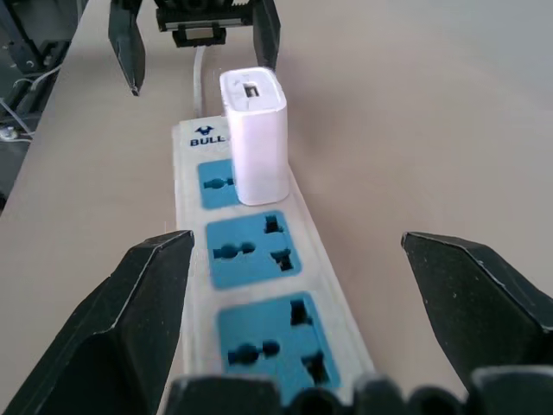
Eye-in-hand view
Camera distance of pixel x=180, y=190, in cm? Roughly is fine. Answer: 17 cm
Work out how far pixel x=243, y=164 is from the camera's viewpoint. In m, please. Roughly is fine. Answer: 0.14 m
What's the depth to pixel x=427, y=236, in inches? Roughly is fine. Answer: 4 in
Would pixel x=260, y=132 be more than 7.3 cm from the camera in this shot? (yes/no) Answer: yes
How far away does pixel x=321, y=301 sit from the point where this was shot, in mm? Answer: 127 mm
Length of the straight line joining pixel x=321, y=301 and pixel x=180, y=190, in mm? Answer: 87 mm
